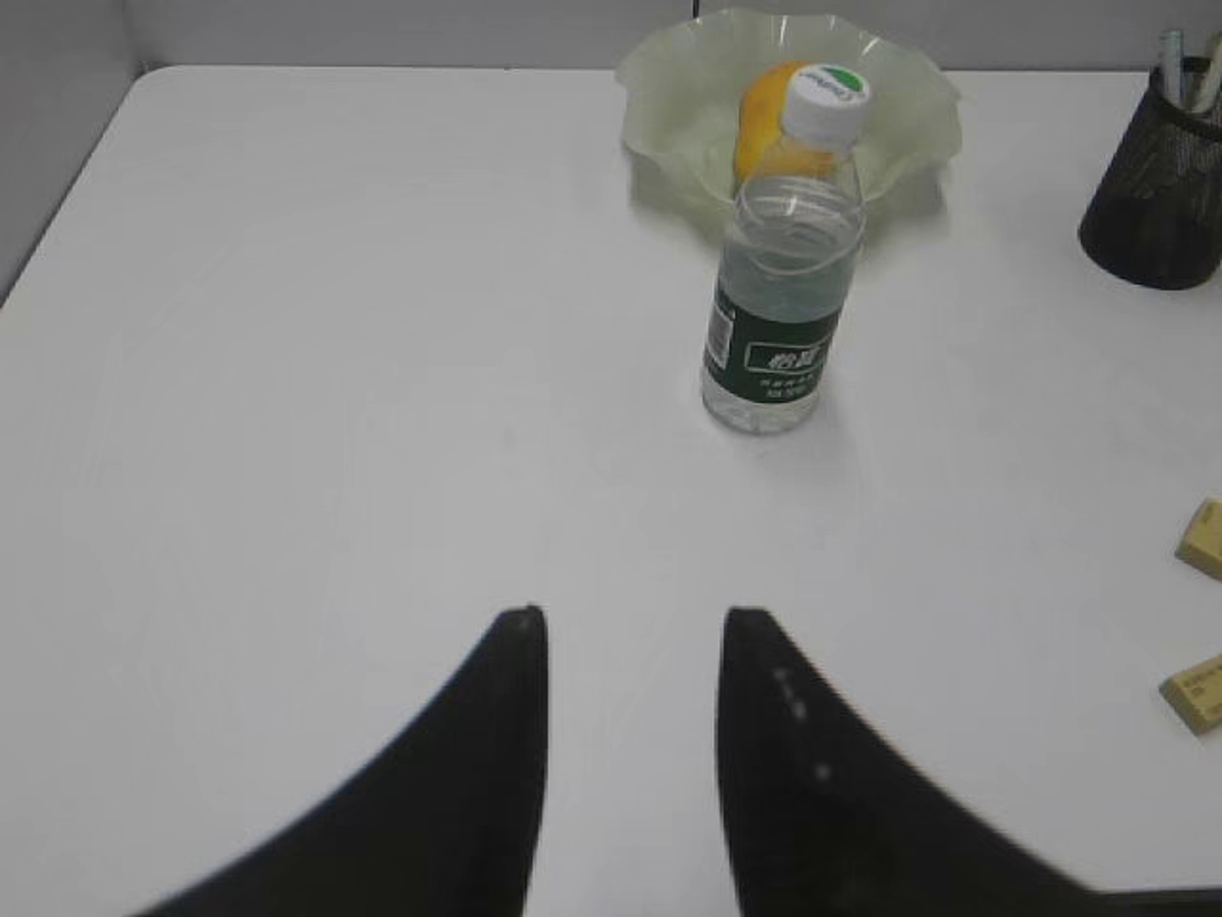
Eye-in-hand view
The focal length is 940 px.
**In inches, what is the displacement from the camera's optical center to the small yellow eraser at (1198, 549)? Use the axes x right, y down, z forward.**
9.9, 2.1, 15.9

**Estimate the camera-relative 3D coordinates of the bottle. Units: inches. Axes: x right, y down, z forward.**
2.8, -2.8, 14.8

